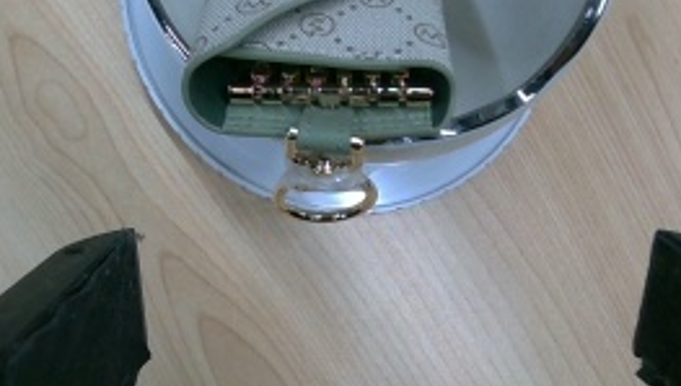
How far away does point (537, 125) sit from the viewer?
9.54 inches

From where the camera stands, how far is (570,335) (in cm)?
24.1

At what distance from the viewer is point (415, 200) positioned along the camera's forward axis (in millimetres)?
218

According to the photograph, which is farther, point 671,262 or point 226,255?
point 226,255

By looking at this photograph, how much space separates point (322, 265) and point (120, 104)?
0.325 ft

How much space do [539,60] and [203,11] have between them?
85 millimetres

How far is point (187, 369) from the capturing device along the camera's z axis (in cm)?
21.5

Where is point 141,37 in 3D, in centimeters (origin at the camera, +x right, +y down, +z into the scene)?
(-7.2, -5.6, 20.5)

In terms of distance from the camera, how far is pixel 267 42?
5.09 inches

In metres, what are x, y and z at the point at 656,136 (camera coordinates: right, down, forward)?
(0.141, -0.025, 0.252)

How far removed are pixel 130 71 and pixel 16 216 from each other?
0.068 meters

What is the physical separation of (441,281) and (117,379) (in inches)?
6.62

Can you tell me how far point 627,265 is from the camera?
0.247 metres

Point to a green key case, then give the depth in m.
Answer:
(317,3), 0.139 m

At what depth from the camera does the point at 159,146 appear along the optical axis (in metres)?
0.217

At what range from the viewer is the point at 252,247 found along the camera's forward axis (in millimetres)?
221

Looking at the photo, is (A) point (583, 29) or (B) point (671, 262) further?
(A) point (583, 29)
